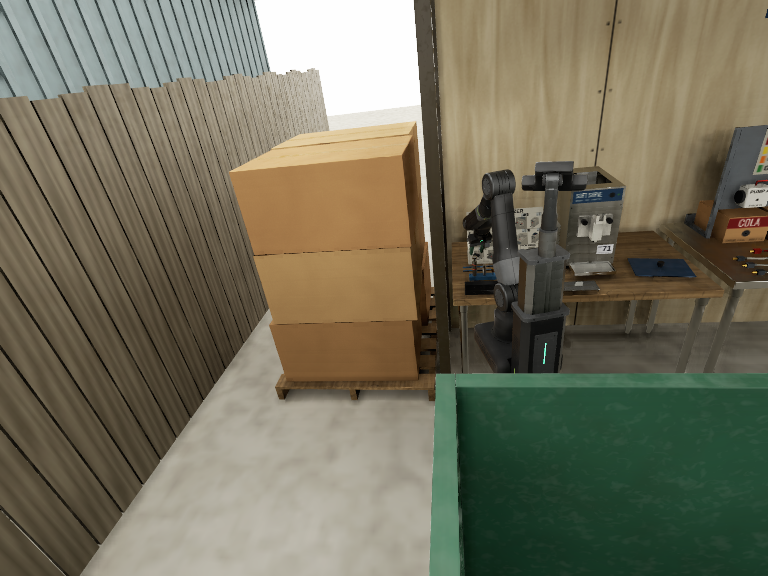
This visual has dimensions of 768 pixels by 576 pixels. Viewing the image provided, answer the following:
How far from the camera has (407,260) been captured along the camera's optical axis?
1996mm

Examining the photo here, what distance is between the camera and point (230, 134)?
9.969 ft

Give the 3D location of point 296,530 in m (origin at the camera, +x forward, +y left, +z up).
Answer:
(1.804, 0.397, -1.100)

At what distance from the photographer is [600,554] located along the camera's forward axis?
3.311 ft

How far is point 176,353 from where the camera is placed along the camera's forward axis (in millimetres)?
2361

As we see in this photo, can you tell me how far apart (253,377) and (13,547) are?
4.696ft

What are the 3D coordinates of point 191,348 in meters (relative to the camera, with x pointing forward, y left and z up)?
(2.496, 1.208, -0.380)

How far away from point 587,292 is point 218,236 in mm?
2380

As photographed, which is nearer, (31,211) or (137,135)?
(31,211)

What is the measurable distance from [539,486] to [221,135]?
2993 mm

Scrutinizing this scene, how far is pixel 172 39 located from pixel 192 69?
63.2 centimetres

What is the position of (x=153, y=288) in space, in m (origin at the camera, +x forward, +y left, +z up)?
(2.203, 1.277, -0.003)

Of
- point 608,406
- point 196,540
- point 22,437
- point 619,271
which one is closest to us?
point 608,406

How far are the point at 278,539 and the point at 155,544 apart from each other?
0.584 m

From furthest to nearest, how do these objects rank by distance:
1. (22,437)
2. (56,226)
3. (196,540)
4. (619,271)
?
1. (619,271)
2. (196,540)
3. (56,226)
4. (22,437)

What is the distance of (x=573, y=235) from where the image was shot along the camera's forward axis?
6.591 feet

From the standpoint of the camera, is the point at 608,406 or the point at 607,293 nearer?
the point at 608,406

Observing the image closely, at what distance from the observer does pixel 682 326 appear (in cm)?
269.3

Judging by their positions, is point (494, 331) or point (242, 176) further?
point (242, 176)

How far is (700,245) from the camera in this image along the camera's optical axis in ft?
6.810

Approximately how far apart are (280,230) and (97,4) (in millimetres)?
6753

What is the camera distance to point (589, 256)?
2.052m

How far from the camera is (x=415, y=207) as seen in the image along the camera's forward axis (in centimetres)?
218.8
